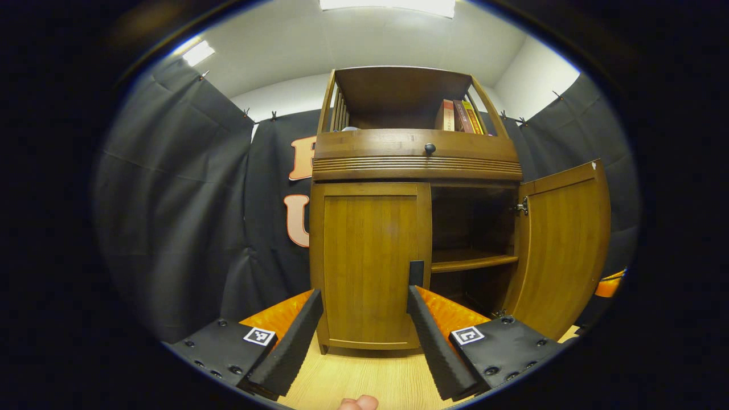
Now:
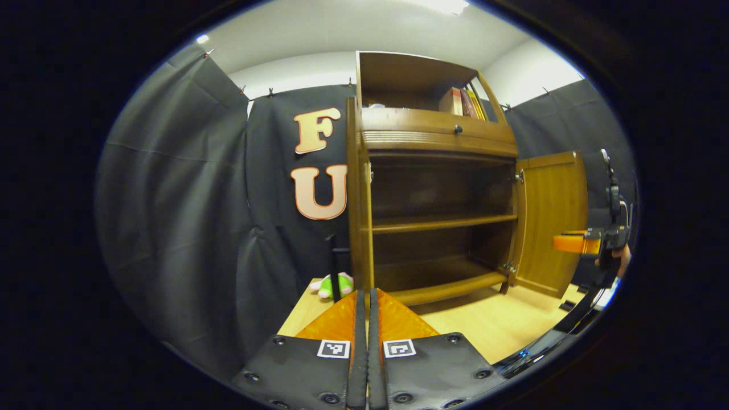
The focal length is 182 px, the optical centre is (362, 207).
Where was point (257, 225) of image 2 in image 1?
[251, 246]
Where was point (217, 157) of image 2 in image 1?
[217, 179]
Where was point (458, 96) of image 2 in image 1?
[450, 109]
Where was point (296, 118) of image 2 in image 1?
[293, 143]
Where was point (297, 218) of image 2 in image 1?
[288, 243]
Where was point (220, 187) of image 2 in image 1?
[217, 207]
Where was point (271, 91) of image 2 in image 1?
[274, 114]
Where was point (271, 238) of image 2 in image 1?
[263, 259]
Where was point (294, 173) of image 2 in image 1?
[286, 199]
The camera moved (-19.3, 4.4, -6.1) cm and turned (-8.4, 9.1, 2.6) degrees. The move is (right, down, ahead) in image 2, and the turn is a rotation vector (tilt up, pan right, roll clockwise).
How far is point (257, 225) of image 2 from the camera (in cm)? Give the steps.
Same point in image 1: (251, 246)
Lens distortion: too large to triangulate
Depth ≈ 84.5 cm
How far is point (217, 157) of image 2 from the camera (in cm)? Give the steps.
Same point in image 1: (217, 179)
Lens distortion: too large to triangulate
Depth ≈ 61.6 cm
